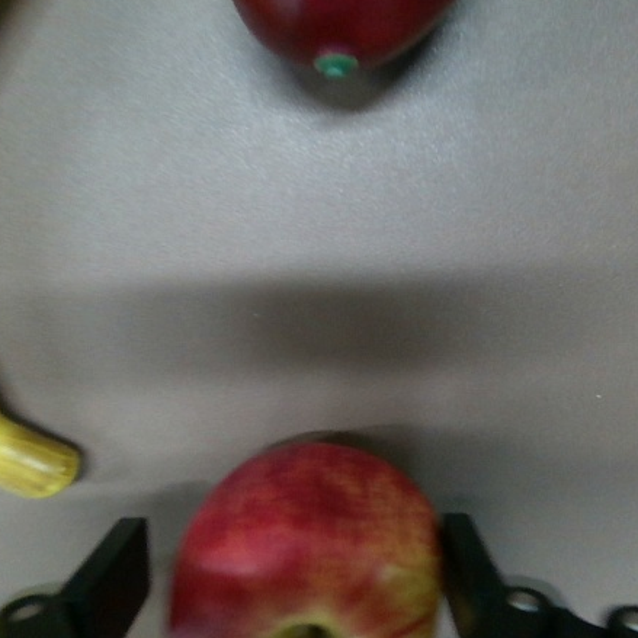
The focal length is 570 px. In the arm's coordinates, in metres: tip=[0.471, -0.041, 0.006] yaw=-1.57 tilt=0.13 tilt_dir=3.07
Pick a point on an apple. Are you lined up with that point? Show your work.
Apple: pixel (304, 555)
Going straight down, the gripper lands at: (296, 534)
Error right in the picture ≈ 0.005 m
Error up in the picture ≈ 0.023 m (measured in the arm's xy plane; from this camera angle, the point appears below the landing spot)
Picture right, in the arm's axes = (cos(yaw), sin(yaw)) = (cos(-1.57), sin(-1.57)) = (0.001, -1.000)
Picture up, in the arm's axes = (-sin(yaw), cos(yaw)) = (1.000, 0.001)
Move = error right × picture right + error up × picture up = 0.005 × (0.001, -1.000) + 0.023 × (1.000, 0.001) = (0.023, -0.005) m
Goal = tip + move = (0.471, -0.041) + (0.023, -0.005) = (0.494, -0.046) m
Length of the move = √(0.023² + (-0.005)²) = 0.024 m
Lined up (within 0.02 m)? 0.024 ≥ 0.02, so no
